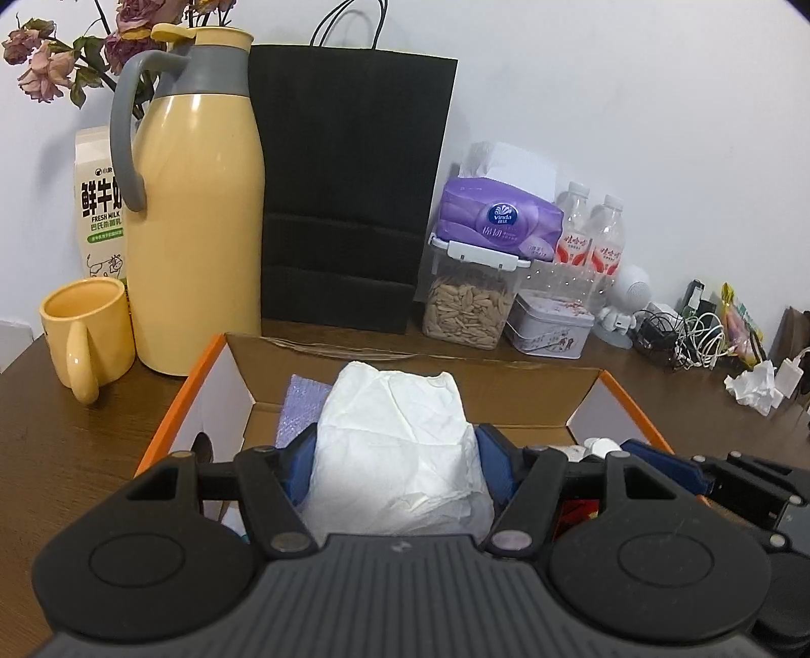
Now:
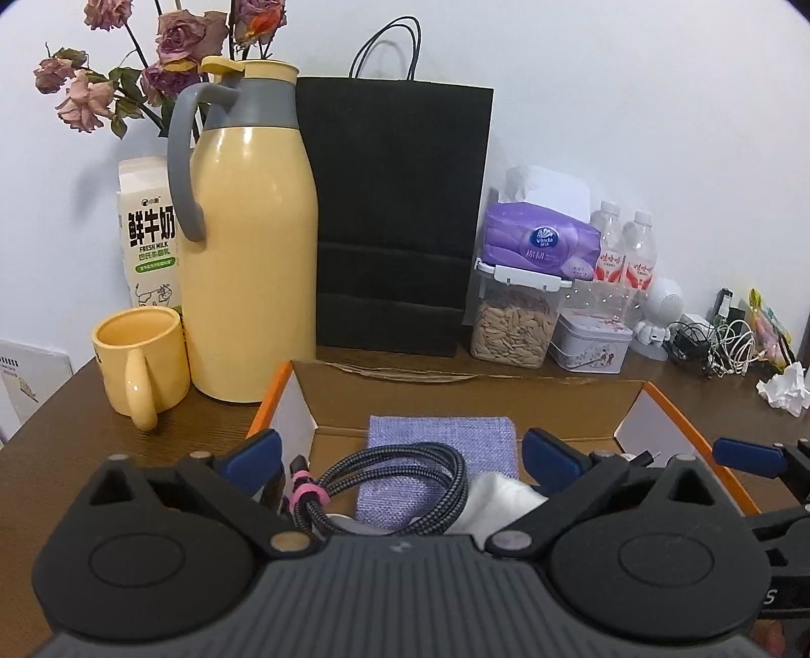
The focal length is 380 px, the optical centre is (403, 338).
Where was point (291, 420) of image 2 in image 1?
[222, 395]
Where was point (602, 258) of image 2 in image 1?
[566, 240]
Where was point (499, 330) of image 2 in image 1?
[452, 308]
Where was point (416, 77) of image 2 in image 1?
[379, 46]
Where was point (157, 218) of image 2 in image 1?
[110, 188]
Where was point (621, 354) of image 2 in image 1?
[582, 339]
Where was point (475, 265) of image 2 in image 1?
[429, 240]
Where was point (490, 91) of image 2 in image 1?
[454, 62]
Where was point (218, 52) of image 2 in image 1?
[177, 20]
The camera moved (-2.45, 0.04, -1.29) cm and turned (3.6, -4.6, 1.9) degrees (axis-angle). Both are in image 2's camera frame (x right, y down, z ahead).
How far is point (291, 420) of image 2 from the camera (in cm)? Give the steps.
Match in image 1: (222, 395)
Lens distortion: too large to triangulate
Depth by eye ≈ 26.0 cm
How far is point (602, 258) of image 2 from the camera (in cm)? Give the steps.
Match in image 1: (566, 240)
Lens distortion: too large to triangulate
Depth by eye ≈ 49.1 cm
